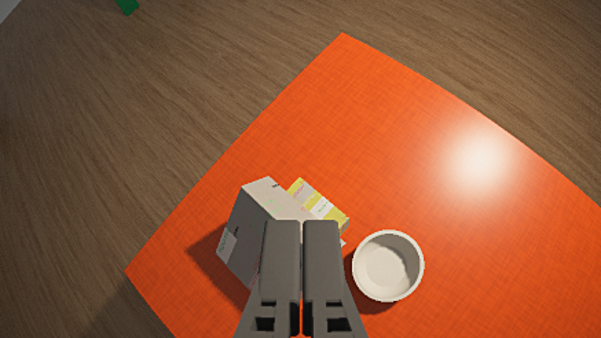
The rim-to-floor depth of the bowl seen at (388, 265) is 0.8 in.
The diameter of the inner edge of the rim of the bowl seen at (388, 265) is 2.9 in.
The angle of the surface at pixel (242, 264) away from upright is 49 deg.
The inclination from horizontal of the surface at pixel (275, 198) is 49 deg.
